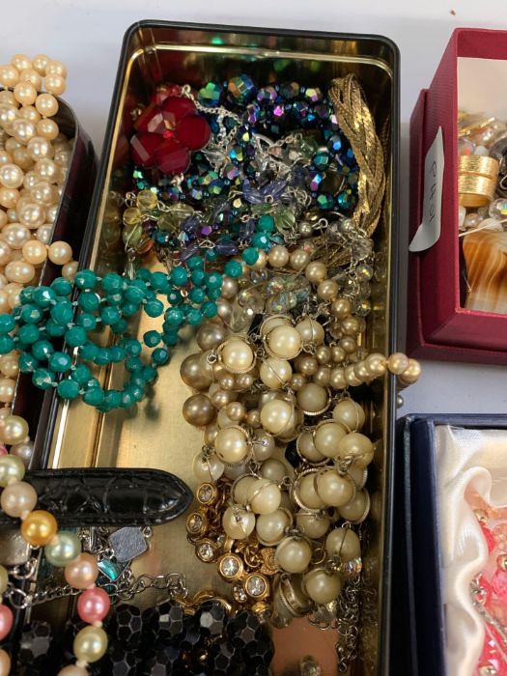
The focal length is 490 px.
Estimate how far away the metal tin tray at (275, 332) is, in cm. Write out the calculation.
Edges: (382, 36), (332, 674)
True span ≈ 29.3 cm
Apparent span = √((382 − 332)² + (674 − 36)²) = 640 px
Distance = focal length × true span / apparent span = 490 × 29.3 / 640 = 22.4 cm
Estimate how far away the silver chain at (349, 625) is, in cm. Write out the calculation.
Edges: (348, 580), (347, 671)
True span ≈ 3.6 cm
Apparent span = √((348 − 347)² + (671 − 580)²) = 91 px
Distance = focal length × true span / apparent span = 490 × 3.6 / 91 = 19.4 cm
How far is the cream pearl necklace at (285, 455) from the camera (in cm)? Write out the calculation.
Edges: (360, 256), (252, 606)
True span ≈ 15.2 cm
Apparent span = √((360 − 252)² + (606 − 256)²) = 366 px
Distance = focal length × true span / apparent span = 490 × 15.2 / 366 = 20.3 cm
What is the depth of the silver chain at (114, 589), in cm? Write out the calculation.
Edges: (6, 597), (184, 581)
True span ≈ 7.4 cm
Apparent span = √((184 − 6)² + (597 − 581)²) = 179 px
Distance = focal length × true span / apparent span = 490 × 7.4 / 179 = 20.3 cm
